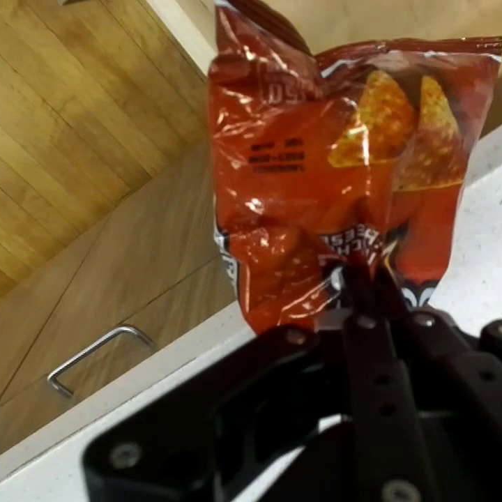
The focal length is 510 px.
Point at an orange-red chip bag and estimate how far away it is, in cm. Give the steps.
Location: (348, 124)
Edges: (213, 159), (457, 197)
Size in pixels = √((457 - 213)² + (197 - 159)²) = 247 px
Real size ≈ 7.7 cm
Distance = focal length × real size / size in pixels = 510 × 7.7 / 247 = 15.9 cm
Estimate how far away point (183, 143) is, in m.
1.111
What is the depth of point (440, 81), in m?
0.149
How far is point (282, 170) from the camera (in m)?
0.150
